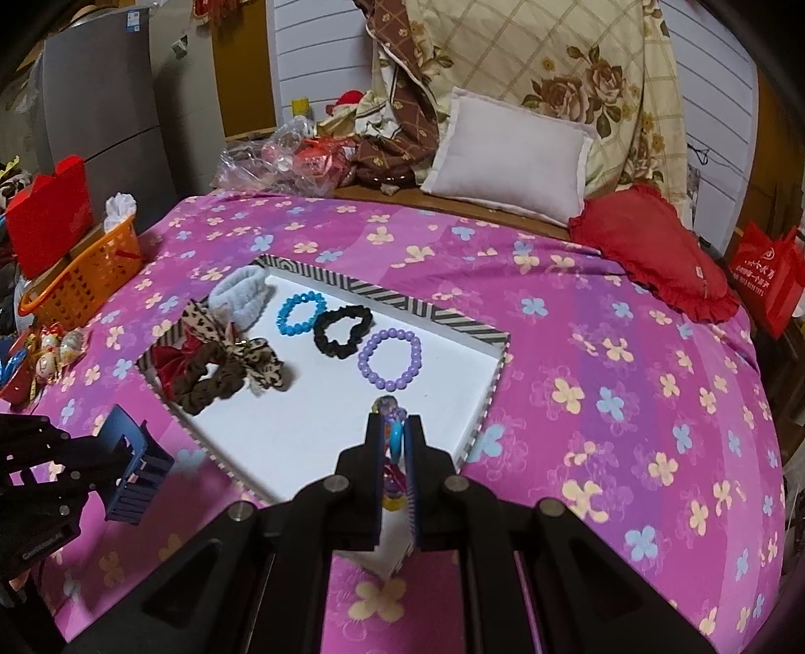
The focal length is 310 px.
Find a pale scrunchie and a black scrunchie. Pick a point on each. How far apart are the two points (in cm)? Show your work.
Pale scrunchie: pixel (244, 289), depth ≈ 32.0 cm
Black scrunchie: pixel (331, 348), depth ≈ 29.9 cm
Offset in the image plane ≈ 12.6 cm
Depth offset = 32.0 - 29.9 = 2.1 cm
Total distance = √(offset in the image plane² + depth offset²) = √(12.6² + 2.1²) = 12.8 cm
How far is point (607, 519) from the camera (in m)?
0.174
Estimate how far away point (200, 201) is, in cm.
66.3
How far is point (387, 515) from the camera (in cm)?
19.8
